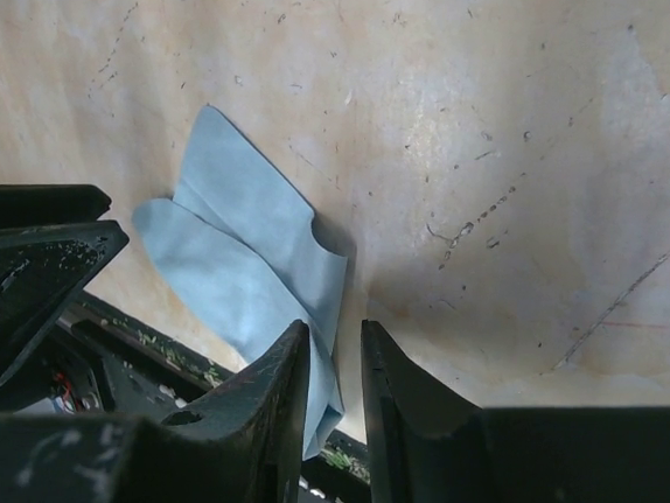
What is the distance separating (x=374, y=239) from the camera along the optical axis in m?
0.143

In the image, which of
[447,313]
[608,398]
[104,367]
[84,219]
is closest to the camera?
[608,398]

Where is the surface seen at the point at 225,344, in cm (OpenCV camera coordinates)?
(-5.2, 4.5, 22.0)

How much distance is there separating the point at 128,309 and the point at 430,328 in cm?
20.9

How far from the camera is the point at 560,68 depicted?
0.097 metres

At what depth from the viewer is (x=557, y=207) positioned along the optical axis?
105mm

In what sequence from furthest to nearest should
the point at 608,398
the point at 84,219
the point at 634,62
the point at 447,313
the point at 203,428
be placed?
1. the point at 84,219
2. the point at 447,313
3. the point at 608,398
4. the point at 634,62
5. the point at 203,428

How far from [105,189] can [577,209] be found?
0.764 feet

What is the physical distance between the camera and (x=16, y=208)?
0.644ft

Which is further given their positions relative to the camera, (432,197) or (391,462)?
(432,197)

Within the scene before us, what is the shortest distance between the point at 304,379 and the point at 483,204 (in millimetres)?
71

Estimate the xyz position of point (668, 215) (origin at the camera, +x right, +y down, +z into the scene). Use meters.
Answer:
(0.069, -0.007, 0.091)

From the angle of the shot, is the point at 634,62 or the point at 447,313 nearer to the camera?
the point at 634,62

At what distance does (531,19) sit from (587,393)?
9.1 centimetres

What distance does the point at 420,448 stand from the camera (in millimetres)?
48

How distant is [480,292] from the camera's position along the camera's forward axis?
125 mm

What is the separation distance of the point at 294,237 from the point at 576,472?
140 millimetres

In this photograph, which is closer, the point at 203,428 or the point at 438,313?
the point at 203,428

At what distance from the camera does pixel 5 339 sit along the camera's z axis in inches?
7.15

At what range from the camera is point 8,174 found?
34.4 cm

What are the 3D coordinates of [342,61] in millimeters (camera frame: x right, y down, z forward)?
(2, -54, 131)

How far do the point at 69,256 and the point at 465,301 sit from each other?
0.500ft

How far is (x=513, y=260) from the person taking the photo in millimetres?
116
